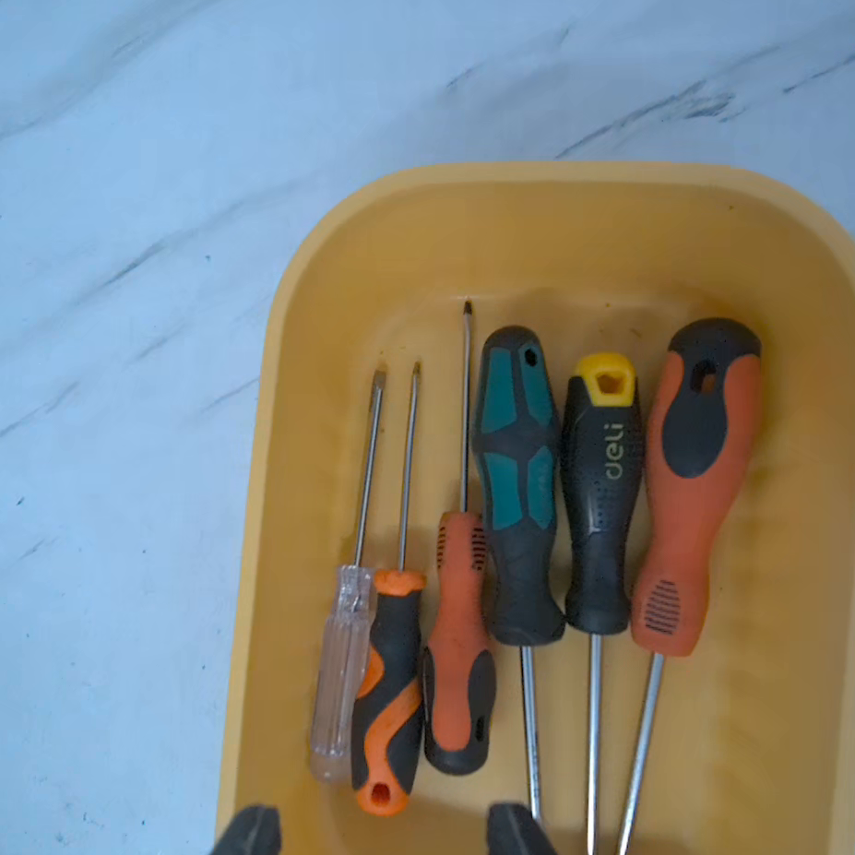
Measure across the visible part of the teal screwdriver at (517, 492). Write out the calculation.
Real size ≈ 13.3 cm
Edge pixels: (513, 325), (525, 738)
Size in the image = sqrt((525 - 513)^2 + (738 - 325)^2) = 413 px
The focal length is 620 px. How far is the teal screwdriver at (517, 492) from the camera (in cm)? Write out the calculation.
Distance = focal length * real size / size in the image = 620 * 13.3 / 413 = 20.0 cm
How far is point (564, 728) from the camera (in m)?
0.221
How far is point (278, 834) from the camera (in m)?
0.095
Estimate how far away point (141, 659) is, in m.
0.263
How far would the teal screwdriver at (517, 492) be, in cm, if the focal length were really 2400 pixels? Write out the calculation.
Distance = focal length * real size / size in the image = 2400 * 13.3 / 413 = 77.3 cm
